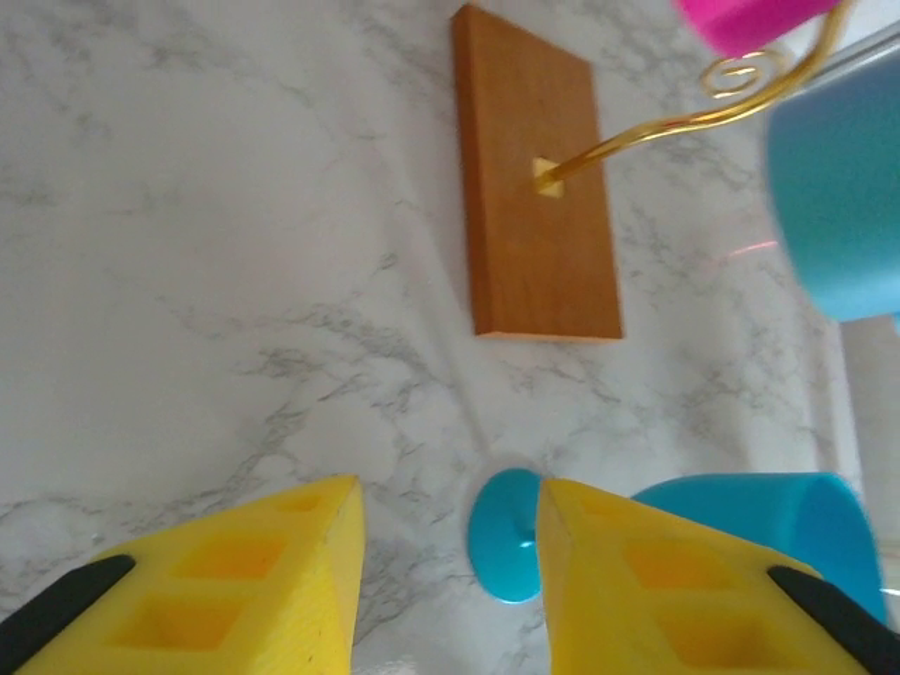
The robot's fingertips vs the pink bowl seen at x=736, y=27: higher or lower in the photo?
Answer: lower
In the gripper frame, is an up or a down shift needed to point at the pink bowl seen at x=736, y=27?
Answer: up
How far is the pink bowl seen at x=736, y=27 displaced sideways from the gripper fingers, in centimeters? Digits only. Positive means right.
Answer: 8.5
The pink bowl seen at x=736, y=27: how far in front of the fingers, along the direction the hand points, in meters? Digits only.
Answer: 0.125
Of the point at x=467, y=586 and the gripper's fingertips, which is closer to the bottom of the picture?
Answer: the point at x=467, y=586
